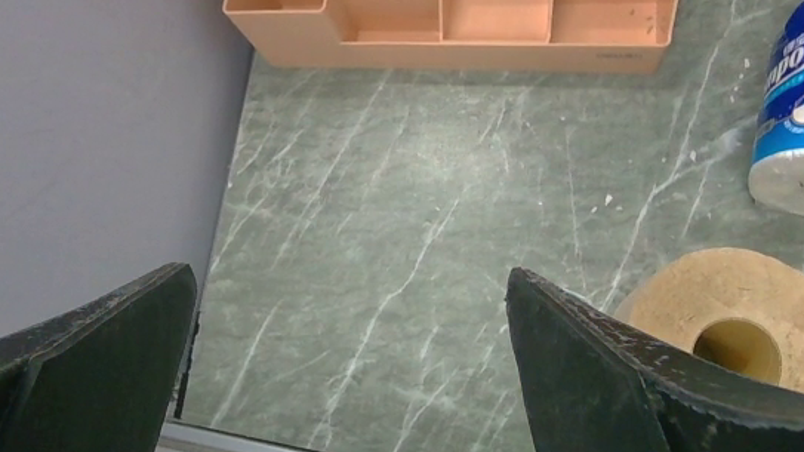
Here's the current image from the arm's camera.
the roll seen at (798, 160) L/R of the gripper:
Right.
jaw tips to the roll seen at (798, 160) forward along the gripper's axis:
149 mm.
